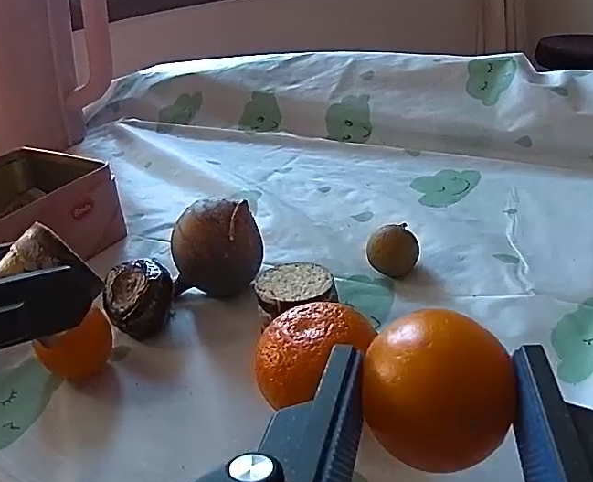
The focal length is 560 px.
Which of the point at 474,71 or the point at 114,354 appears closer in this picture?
the point at 114,354

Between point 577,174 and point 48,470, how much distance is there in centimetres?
36.6

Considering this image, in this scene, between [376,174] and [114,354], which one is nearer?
[114,354]

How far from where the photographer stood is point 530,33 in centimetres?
235.2

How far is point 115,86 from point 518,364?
62.3cm

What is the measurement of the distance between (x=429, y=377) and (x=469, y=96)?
37.7 centimetres

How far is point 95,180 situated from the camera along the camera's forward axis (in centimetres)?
33.5

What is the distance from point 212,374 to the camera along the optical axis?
22.8 cm

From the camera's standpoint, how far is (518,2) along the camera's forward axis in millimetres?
2165

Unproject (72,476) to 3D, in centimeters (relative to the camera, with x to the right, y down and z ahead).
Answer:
(-8.7, 8.5, 18.3)

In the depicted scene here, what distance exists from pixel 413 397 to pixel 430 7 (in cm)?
222.4

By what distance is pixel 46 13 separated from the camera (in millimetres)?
514

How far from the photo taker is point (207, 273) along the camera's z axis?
263 millimetres

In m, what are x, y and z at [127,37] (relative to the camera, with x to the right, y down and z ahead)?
(-0.457, -0.506, 1.337)

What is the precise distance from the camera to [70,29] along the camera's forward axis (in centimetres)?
59.9

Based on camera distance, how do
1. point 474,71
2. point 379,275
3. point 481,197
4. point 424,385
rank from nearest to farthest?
1. point 424,385
2. point 379,275
3. point 481,197
4. point 474,71

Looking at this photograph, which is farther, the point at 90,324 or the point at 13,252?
the point at 90,324

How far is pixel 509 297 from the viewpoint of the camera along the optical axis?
241mm

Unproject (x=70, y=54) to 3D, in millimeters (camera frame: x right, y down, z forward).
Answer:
(-260, -197, 564)

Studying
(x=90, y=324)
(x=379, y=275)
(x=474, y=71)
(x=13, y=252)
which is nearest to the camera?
(x=13, y=252)

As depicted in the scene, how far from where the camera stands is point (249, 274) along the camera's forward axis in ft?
0.891

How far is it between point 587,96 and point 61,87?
20.40 inches
